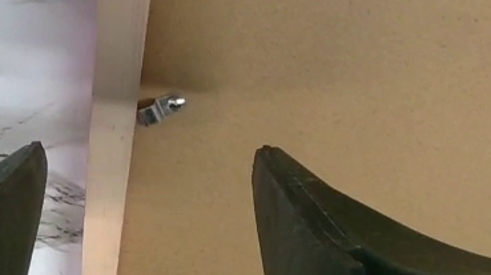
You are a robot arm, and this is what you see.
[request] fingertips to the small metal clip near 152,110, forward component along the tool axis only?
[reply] 0.031 meters forward.
